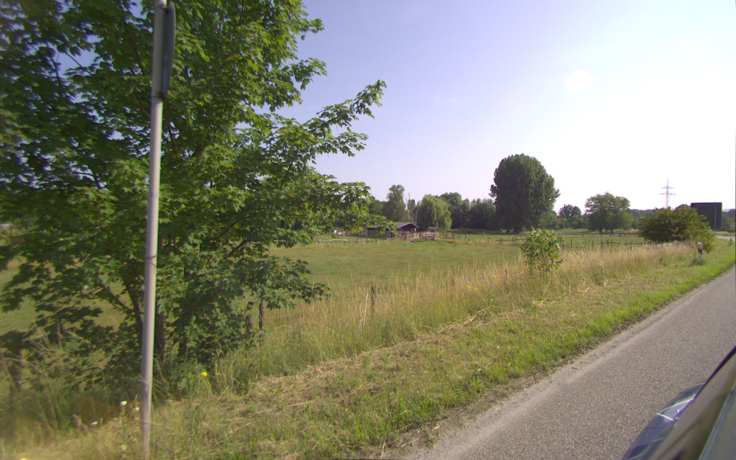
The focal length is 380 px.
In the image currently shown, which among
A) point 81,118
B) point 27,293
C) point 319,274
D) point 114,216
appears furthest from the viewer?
point 319,274

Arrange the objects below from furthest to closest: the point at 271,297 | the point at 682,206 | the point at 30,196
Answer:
the point at 682,206, the point at 271,297, the point at 30,196

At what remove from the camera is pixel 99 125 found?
14.7 feet

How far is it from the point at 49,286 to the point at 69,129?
1.98m

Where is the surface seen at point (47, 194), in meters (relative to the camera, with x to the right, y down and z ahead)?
(-4.17, -0.39, 5.02)

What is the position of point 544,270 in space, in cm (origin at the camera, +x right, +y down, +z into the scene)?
(415, 100, 872)

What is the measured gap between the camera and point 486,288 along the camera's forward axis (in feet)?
26.4

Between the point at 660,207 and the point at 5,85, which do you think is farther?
the point at 660,207

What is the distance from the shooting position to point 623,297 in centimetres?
780

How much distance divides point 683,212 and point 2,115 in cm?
3906

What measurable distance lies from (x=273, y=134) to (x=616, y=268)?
42.7ft

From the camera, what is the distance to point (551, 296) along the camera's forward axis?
8.71 metres

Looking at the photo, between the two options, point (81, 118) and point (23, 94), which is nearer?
point (23, 94)

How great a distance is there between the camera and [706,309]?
717cm

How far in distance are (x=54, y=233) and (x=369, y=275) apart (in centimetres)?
2153

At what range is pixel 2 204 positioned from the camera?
4634 mm

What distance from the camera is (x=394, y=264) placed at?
32213 mm

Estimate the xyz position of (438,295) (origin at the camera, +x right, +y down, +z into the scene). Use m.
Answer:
(3.18, 2.83, 16.04)

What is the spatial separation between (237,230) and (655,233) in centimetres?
3589

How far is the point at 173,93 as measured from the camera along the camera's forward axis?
7.81ft

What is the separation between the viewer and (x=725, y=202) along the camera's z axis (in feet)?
160

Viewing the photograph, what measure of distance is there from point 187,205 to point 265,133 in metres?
1.23

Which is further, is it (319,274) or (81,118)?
(319,274)
